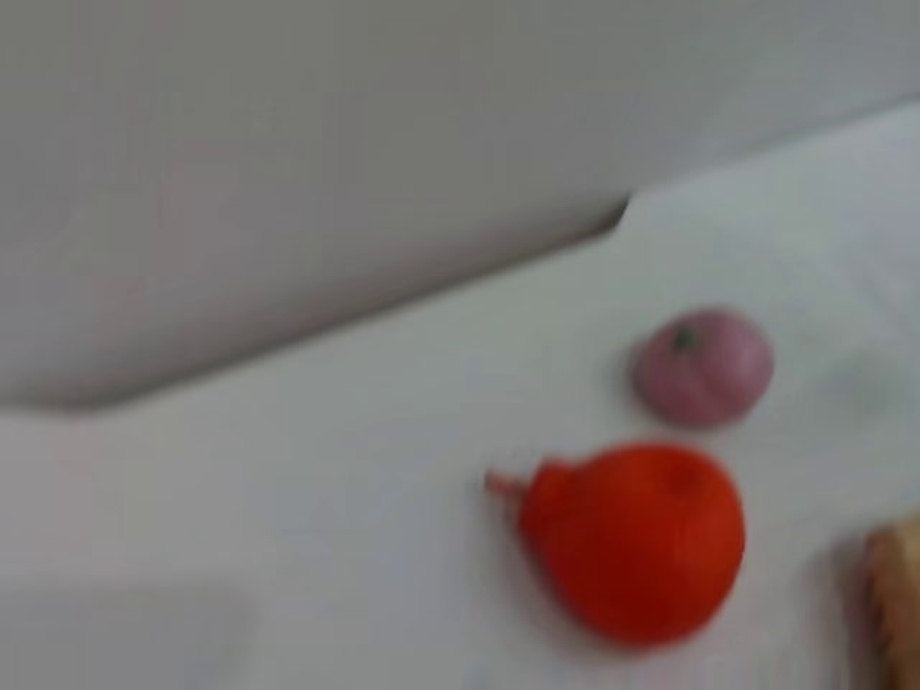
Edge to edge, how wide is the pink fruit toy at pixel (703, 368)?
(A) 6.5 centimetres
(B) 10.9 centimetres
(A) 6.5 centimetres
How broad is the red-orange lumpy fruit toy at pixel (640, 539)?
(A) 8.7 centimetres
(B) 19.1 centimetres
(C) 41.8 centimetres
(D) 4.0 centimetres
(A) 8.7 centimetres
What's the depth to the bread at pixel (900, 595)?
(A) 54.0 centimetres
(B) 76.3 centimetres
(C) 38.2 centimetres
(C) 38.2 centimetres
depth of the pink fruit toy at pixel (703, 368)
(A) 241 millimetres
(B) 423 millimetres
(B) 423 millimetres
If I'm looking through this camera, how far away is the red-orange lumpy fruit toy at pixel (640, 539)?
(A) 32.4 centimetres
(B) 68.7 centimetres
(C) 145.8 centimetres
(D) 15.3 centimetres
(A) 32.4 centimetres
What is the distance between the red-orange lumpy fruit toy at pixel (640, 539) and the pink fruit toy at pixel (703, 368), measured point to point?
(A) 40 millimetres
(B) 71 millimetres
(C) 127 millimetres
(C) 127 millimetres
